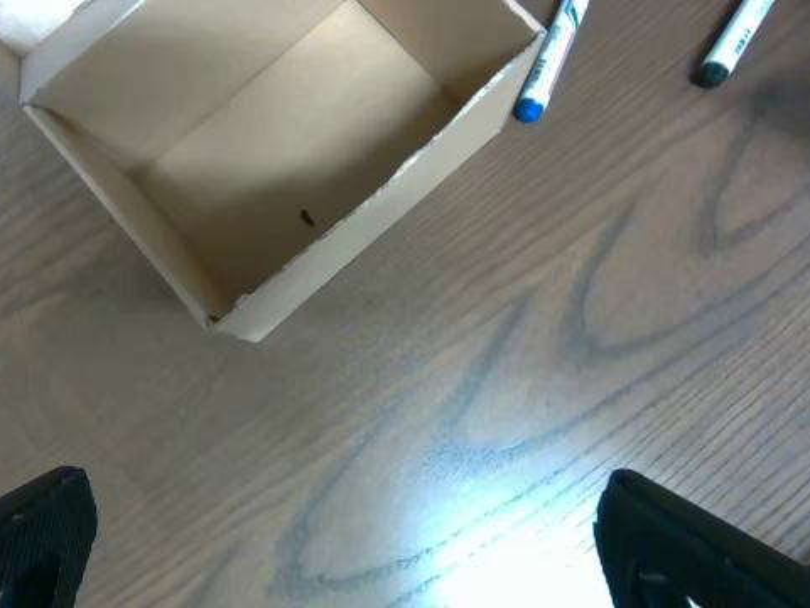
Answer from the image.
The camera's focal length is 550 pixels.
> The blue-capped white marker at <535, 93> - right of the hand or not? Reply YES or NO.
YES
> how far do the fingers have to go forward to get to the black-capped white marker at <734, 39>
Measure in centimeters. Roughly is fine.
about 28cm
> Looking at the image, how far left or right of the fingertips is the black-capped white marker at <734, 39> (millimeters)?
226mm to the right
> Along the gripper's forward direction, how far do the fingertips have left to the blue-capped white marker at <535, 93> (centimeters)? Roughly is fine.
about 27cm
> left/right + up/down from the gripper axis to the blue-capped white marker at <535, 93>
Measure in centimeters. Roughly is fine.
11cm to the right, 4cm up
